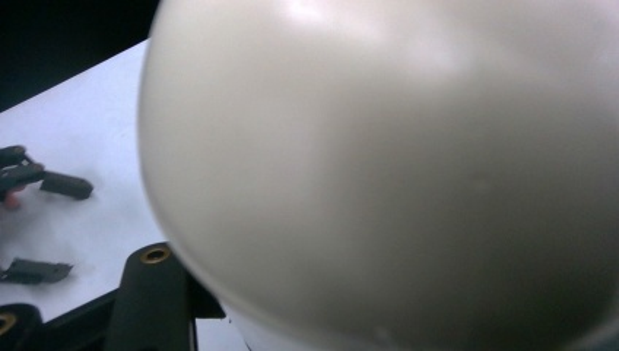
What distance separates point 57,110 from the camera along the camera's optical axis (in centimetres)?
40.0

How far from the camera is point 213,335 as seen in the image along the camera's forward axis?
0.248m

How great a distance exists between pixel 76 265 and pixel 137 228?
0.190 feet

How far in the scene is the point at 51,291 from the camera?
27.0cm

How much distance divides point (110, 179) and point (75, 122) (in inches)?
4.54

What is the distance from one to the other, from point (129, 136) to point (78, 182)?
82mm

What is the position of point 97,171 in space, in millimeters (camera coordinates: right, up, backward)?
(-229, 5, -342)

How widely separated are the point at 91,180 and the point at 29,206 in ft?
0.197

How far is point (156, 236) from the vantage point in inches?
11.70

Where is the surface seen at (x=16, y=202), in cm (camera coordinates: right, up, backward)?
(-29.9, -2.7, -32.3)

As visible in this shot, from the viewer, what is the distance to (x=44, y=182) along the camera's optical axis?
0.291 metres

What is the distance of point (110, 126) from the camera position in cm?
38.1

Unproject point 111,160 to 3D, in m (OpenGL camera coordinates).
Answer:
(-0.219, 0.018, -0.351)

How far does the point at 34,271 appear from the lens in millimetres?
249

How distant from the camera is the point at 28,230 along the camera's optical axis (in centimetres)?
30.5

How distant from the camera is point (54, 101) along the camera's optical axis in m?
0.409
